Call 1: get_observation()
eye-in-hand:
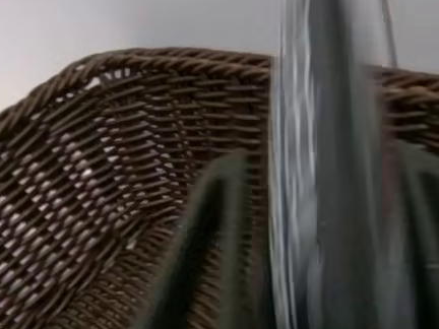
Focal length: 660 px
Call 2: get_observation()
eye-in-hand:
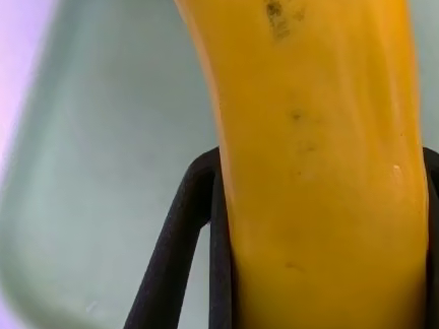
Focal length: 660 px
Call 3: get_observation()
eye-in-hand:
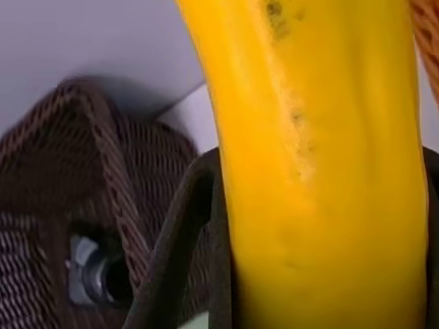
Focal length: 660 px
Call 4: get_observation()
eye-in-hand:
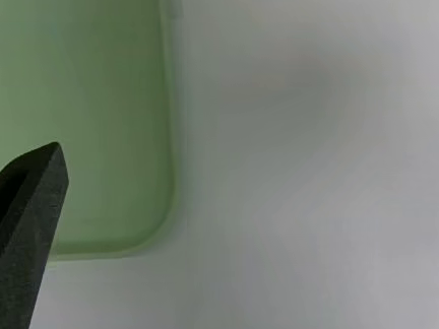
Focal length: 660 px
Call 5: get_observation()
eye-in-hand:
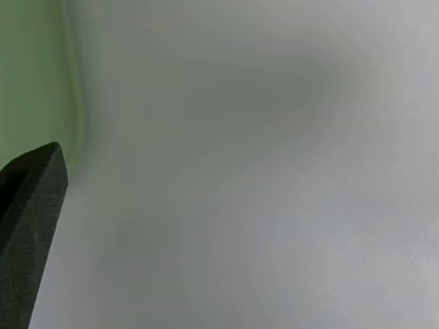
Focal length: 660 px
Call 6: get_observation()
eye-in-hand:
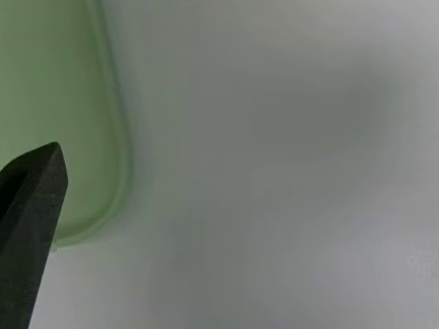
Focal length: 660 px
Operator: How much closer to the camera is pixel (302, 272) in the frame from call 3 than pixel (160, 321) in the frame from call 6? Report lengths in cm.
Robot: 18.7 cm
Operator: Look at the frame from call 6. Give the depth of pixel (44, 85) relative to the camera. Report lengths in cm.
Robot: about 27.6 cm
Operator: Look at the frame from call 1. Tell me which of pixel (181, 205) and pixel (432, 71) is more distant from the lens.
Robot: pixel (181, 205)
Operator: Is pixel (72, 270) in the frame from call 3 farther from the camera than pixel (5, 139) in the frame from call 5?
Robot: yes
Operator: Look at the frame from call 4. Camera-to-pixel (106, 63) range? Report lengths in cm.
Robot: about 32.3 cm
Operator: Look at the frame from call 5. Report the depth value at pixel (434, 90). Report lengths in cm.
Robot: about 26.3 cm
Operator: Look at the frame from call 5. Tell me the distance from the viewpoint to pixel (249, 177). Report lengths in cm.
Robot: about 28.0 cm
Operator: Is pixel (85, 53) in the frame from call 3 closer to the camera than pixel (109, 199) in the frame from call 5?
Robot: no
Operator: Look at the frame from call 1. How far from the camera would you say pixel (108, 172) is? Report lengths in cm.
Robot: about 37.2 cm
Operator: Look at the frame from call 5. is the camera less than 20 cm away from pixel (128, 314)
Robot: no
